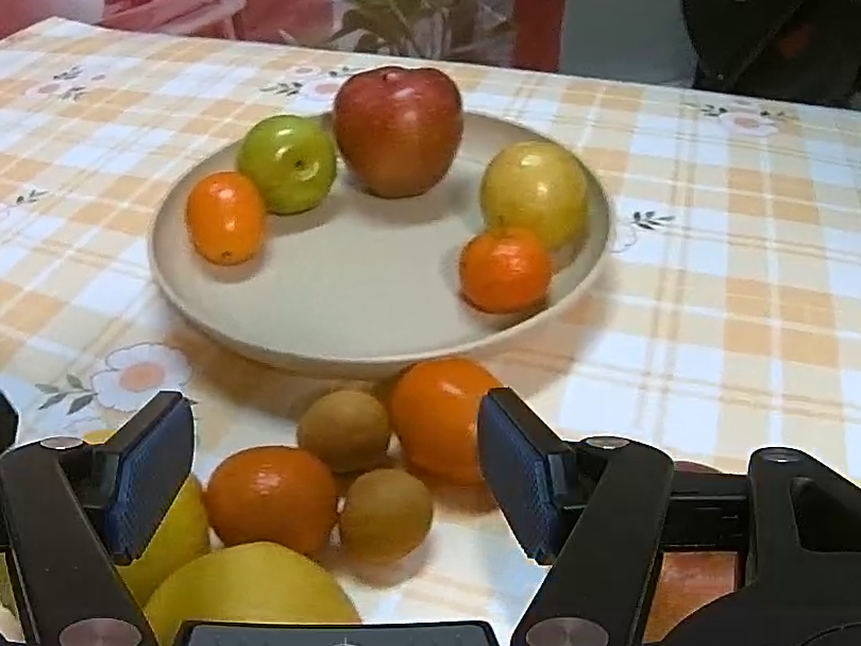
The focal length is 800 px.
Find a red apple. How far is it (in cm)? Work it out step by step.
Location: (392, 116)
Opposite edges: (397, 67), (397, 198)
Span in pixels = 198 - 67 = 131 px
True span ≈ 6.0 cm
Depth = focal length × true span / span in pixels = 800 × 6.0 / 131 = 36.6 cm
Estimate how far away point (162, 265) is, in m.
0.32
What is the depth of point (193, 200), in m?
0.34
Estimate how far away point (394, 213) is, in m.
0.37
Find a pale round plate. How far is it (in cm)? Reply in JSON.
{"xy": [351, 284], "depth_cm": 32.7}
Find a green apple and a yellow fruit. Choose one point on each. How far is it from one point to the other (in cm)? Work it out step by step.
Green apple: at (286, 154), depth ≈ 35.2 cm
Yellow fruit: at (534, 188), depth ≈ 31.3 cm
Offset across the image ≈ 10.3 cm
Depth offset = 35.2 - 31.3 = 3.9 cm
Distance = √(offset across the image² + depth offset²) = √(10.3² + 3.9²) = 11.0 cm
